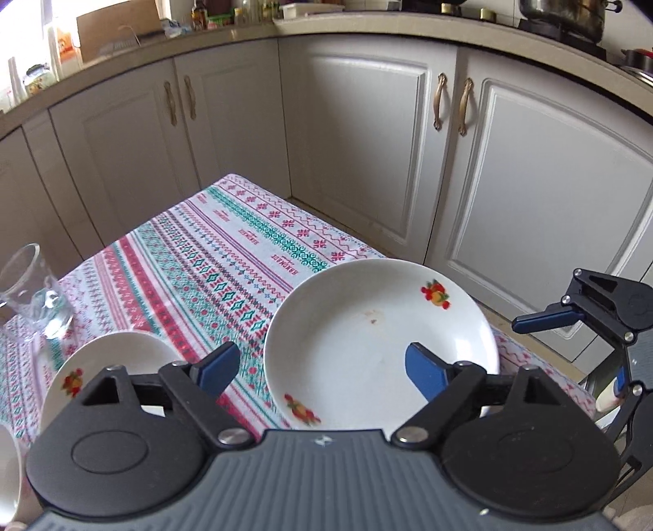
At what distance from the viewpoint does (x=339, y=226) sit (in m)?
1.171

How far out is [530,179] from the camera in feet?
1.794

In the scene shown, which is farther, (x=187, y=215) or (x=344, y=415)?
(x=187, y=215)

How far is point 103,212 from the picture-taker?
0.730m

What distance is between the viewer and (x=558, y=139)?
1.446 feet

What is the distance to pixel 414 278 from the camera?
27.8cm

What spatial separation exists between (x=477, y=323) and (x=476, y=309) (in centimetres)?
1.3

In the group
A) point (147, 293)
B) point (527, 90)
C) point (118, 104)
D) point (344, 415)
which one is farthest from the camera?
point (118, 104)

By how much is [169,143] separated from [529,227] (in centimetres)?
103.1

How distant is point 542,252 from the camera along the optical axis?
2.015ft

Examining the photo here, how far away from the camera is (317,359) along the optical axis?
0.254 metres

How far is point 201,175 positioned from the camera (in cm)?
92.8

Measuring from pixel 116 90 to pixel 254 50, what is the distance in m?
0.458

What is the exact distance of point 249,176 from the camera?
1.077m

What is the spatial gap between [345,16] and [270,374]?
0.813 m

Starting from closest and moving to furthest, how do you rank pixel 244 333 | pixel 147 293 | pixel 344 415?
pixel 344 415 → pixel 244 333 → pixel 147 293

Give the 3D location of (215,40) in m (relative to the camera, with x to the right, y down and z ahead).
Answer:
(-0.316, -0.690, 0.649)

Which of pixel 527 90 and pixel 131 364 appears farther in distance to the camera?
pixel 527 90

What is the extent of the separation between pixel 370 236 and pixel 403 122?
44.8 centimetres

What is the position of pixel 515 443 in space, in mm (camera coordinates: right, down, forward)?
(41, 36, 48)

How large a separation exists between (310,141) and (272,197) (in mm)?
688

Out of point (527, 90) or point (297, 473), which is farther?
point (527, 90)

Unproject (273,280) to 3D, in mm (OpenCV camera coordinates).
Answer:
(-53, 4, 319)
